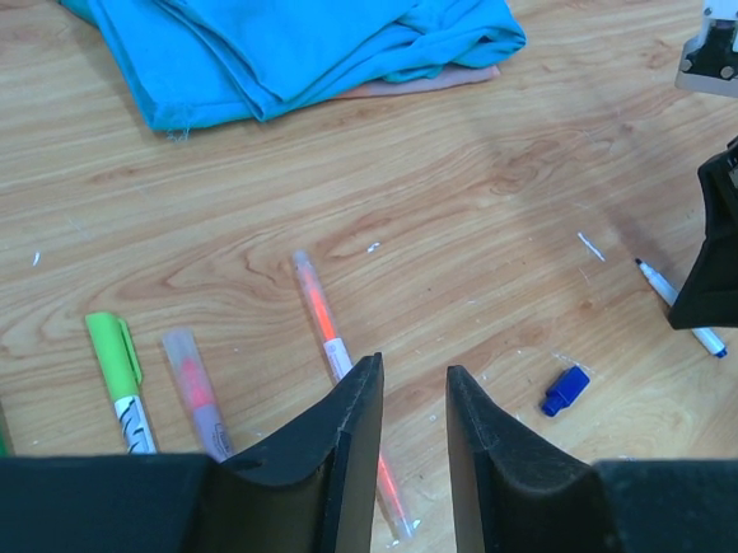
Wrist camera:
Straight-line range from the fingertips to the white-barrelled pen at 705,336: 275 millimetres.
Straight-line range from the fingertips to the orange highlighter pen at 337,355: 108 millimetres.
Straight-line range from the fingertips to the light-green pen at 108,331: 153 millimetres.
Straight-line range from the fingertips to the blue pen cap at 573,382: 164 millimetres.
